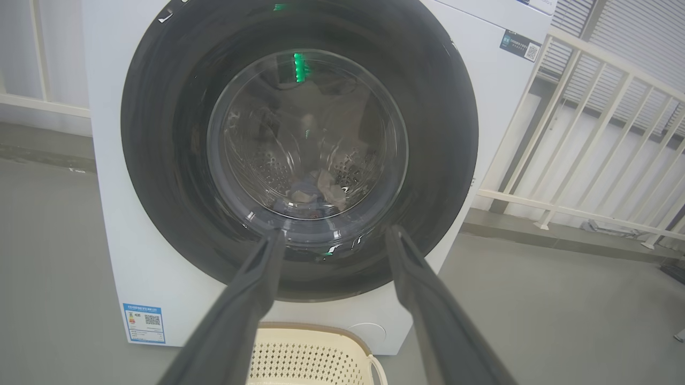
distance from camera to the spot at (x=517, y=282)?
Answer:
44.7 in.
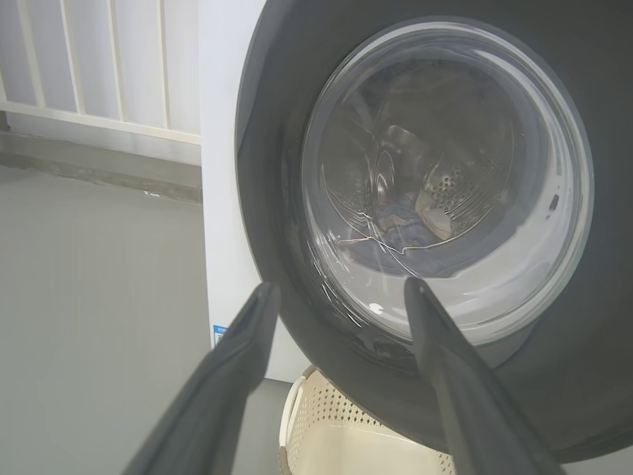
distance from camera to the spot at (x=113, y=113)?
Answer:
52.9 in.
